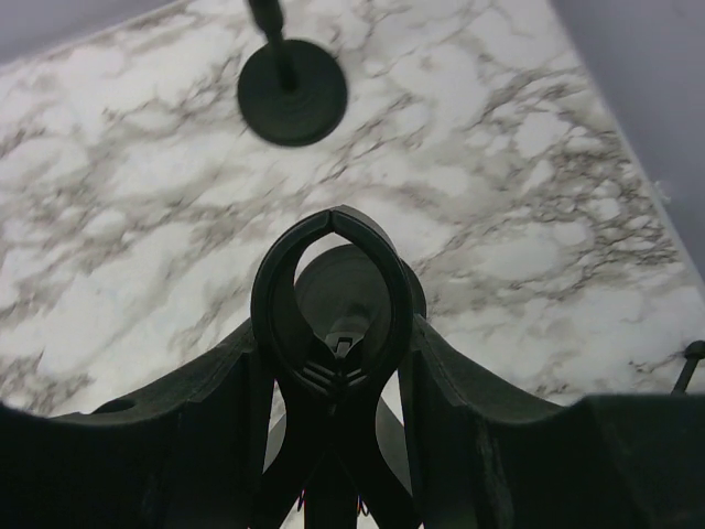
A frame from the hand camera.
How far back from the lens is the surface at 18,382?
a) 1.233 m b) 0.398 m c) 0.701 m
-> b
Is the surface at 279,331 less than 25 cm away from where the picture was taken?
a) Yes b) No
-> a
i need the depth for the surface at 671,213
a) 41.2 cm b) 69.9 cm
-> a
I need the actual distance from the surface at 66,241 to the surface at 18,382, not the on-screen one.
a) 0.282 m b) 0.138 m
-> b
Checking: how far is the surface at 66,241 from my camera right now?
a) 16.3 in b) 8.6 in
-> a
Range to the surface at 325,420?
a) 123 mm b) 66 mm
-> a
